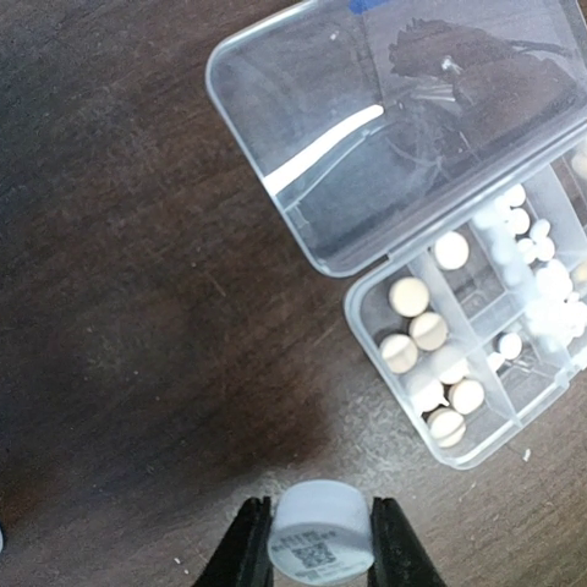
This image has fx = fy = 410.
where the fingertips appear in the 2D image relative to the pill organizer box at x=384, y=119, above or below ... below
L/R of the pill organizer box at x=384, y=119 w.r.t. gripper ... right
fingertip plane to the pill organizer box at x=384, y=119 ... 6.9 cm
